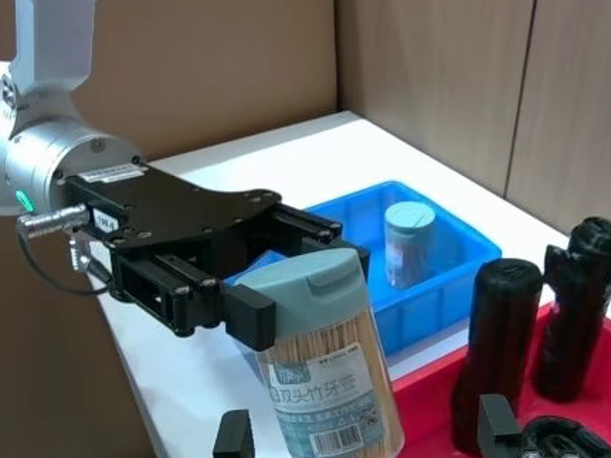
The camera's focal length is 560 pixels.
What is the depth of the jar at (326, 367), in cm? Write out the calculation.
Real size ≈ 4.5 cm
Endpoints: (264, 383), (380, 354)
Size in the image = √((380 − 264)² + (383 − 354)²) = 120 px
Depth = focal length × real size ÷ size in the image = 560 × 4.5 ÷ 120 = 21.0 cm
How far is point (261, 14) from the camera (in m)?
0.84
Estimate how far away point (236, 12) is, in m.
0.81
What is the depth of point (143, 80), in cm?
78.4
